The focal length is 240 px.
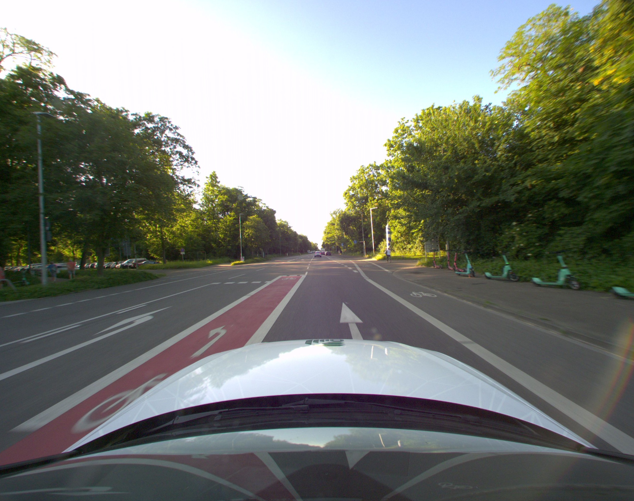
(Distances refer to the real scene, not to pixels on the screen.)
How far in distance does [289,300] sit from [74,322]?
5104 millimetres

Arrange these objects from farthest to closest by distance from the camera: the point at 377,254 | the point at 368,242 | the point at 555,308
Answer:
the point at 368,242, the point at 377,254, the point at 555,308

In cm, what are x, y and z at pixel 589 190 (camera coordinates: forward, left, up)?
(746, -843, 181)

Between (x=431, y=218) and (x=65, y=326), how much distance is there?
14.5 metres

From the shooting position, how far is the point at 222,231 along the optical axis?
58.7 metres

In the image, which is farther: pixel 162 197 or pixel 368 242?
pixel 368 242

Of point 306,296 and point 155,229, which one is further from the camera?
point 155,229

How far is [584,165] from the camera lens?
6204 millimetres

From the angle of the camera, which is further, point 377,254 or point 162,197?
point 377,254

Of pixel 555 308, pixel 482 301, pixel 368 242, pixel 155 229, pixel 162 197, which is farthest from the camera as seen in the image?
pixel 368 242

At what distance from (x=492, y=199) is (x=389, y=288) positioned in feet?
21.5

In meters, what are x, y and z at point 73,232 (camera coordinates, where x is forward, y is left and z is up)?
(14.70, 15.33, 1.02)

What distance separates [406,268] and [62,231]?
892 inches

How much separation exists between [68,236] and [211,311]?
1229cm

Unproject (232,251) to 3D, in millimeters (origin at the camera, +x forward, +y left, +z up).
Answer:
(54693, 20554, -547)

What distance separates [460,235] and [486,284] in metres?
4.22

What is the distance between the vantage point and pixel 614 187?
644 centimetres

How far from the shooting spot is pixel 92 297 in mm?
9687

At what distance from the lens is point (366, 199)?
50.0 meters

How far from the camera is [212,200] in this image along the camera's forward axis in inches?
2409

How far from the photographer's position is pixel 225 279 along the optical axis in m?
14.1

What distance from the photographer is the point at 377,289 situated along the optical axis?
9.13 meters

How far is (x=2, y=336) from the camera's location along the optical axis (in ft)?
15.7
